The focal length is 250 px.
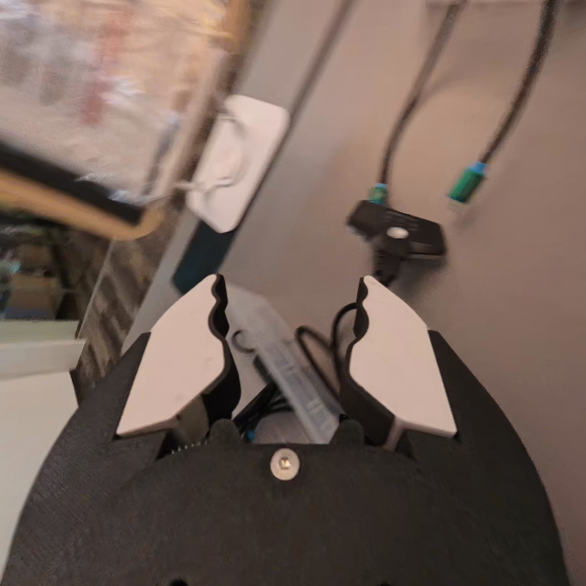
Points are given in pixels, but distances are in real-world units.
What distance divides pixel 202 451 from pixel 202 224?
500 millimetres

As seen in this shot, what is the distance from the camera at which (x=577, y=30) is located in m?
0.21

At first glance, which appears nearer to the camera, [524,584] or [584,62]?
[524,584]

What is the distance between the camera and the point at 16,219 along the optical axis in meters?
3.46

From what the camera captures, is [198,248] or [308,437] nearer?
[308,437]

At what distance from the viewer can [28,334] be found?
2586 mm

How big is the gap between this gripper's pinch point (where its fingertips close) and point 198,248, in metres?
0.41

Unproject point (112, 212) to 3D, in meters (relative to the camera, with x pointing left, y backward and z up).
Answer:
(0.233, -0.317, 0.104)

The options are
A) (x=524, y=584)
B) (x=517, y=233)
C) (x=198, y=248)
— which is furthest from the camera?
(x=198, y=248)

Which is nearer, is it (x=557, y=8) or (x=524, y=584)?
(x=524, y=584)

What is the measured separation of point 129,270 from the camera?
2.26m

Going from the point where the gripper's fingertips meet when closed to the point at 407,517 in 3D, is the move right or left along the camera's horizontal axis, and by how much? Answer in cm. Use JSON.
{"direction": "right", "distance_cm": 2.0}

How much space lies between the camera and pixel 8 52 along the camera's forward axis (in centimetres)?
22.3

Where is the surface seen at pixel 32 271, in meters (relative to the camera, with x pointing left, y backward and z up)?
(3.125, -2.949, 0.254)

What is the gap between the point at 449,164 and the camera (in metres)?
0.26

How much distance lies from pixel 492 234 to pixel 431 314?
3.74 inches

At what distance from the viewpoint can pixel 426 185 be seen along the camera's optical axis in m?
0.27

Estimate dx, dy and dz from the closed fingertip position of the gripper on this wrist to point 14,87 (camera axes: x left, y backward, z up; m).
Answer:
(0.265, -0.090, 0.187)

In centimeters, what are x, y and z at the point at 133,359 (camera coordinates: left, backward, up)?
(5.0, -7.7, -2.1)

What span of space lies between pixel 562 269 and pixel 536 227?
43 millimetres

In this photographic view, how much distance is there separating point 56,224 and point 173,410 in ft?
16.98

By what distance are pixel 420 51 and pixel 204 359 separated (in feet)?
1.33

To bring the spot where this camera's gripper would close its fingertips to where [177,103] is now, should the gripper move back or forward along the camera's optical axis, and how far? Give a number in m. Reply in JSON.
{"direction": "forward", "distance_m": 0.142}

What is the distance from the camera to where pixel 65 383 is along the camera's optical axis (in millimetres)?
2639

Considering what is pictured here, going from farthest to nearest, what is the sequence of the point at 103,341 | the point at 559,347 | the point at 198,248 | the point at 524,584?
the point at 103,341
the point at 198,248
the point at 559,347
the point at 524,584

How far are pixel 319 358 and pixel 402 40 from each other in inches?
16.04

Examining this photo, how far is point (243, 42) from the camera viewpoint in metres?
0.52
